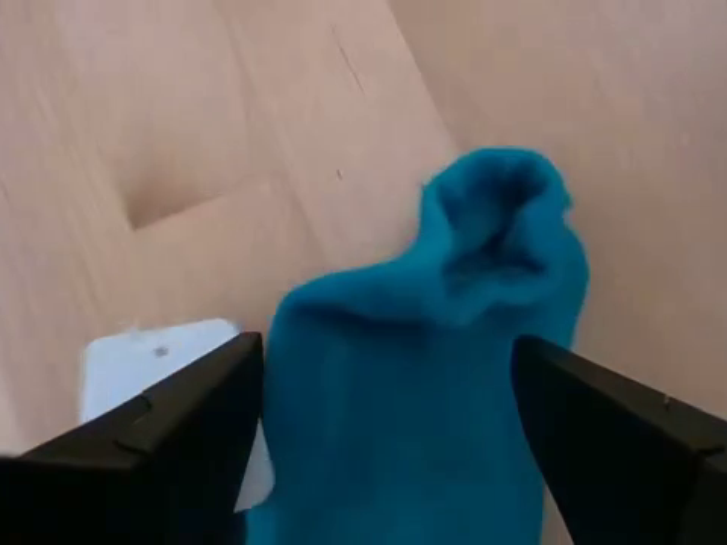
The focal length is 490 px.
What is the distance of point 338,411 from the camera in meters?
0.119

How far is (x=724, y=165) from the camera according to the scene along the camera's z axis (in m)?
0.145

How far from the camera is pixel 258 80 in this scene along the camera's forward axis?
0.487 ft

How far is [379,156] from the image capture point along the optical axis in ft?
0.476

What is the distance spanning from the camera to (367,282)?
0.386 feet

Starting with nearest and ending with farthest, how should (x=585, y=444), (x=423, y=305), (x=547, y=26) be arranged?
(x=585, y=444) < (x=423, y=305) < (x=547, y=26)

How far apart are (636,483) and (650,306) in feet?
0.271

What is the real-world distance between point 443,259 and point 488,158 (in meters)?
0.029

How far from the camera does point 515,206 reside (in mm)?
127

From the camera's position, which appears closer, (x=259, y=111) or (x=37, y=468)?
(x=37, y=468)

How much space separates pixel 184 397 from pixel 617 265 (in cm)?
12.3

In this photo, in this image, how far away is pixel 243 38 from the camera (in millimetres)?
150

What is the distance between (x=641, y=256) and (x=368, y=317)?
0.271ft

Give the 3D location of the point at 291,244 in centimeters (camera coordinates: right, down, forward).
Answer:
(-2.1, -0.8, 14.2)

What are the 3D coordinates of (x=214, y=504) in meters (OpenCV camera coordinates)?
(-0.023, 0.036, 0.074)

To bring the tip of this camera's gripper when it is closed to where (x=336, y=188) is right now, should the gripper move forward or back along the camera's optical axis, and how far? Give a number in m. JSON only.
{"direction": "forward", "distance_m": 0.034}

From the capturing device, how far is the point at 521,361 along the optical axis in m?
0.105

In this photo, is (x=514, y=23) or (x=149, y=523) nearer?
(x=149, y=523)

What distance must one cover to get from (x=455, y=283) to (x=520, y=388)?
0.097 feet

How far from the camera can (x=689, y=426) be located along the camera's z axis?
0.211 feet

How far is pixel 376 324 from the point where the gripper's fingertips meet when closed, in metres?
0.014

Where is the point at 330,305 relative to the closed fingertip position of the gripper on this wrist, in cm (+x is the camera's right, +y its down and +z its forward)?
(-1.5, -1.1, 0.9)

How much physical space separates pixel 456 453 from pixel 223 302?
7.5cm

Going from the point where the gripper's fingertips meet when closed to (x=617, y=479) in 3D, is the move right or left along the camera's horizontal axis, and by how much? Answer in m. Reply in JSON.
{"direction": "right", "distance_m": 0.031}

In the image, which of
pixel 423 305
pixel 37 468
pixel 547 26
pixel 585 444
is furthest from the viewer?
pixel 547 26

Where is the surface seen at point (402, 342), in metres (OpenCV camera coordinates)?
(0.009, 0.018, 0.122)
